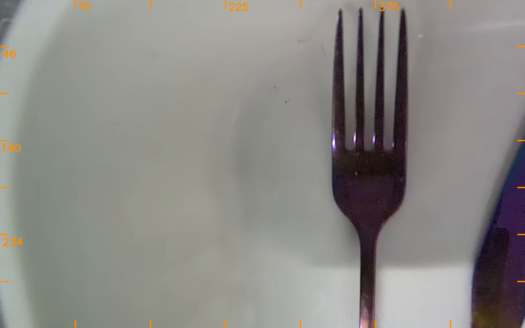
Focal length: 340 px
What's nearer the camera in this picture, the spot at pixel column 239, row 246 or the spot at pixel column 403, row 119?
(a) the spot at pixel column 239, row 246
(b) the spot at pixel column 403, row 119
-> (b) the spot at pixel column 403, row 119
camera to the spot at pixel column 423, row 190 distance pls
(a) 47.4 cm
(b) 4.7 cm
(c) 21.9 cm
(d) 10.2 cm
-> (d) 10.2 cm
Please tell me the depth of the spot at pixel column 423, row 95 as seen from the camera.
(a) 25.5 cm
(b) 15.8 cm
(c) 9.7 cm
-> (c) 9.7 cm
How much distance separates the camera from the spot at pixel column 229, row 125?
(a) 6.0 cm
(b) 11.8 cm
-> (b) 11.8 cm
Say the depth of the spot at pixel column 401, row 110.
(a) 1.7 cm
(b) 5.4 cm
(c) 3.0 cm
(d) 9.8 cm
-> (d) 9.8 cm
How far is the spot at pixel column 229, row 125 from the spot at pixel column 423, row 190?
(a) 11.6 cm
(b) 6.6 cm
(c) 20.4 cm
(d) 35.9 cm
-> (b) 6.6 cm
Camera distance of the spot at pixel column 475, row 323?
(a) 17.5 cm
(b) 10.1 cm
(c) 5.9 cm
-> (b) 10.1 cm
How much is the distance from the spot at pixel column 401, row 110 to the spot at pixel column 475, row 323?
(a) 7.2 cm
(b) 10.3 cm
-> (a) 7.2 cm
